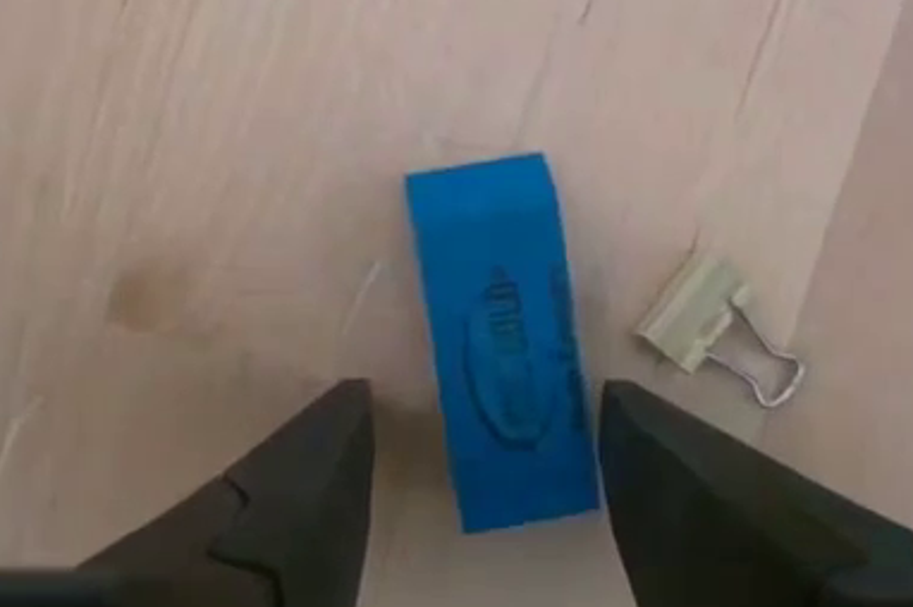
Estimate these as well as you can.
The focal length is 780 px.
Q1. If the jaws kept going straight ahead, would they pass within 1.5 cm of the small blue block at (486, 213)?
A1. no

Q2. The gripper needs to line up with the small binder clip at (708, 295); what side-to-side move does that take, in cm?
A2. 3.1 cm to the right

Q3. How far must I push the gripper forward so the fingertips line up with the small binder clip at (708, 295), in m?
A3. around 0.007 m

